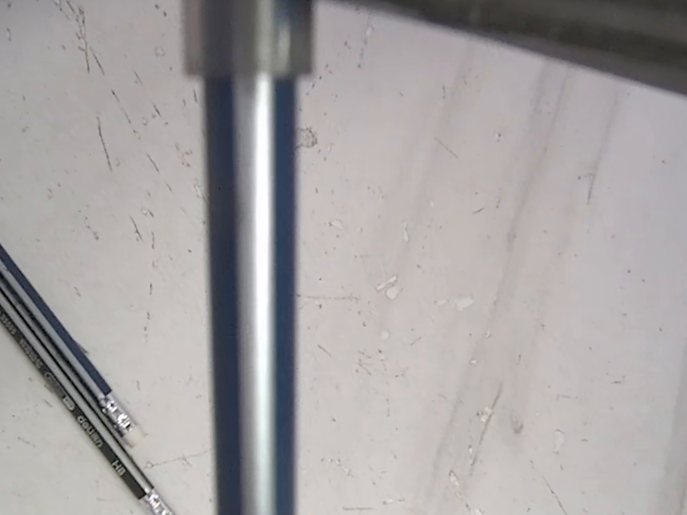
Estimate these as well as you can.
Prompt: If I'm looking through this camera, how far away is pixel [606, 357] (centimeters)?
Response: 34.8 centimeters.

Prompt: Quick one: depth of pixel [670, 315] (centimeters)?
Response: 37.4 centimeters.

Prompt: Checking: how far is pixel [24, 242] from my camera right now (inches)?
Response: 9.5 inches.

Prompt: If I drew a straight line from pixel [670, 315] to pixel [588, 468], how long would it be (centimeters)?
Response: 9.5 centimeters.

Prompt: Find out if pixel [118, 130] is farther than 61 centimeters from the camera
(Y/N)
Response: N.

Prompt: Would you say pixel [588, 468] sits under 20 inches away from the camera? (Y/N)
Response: Y.

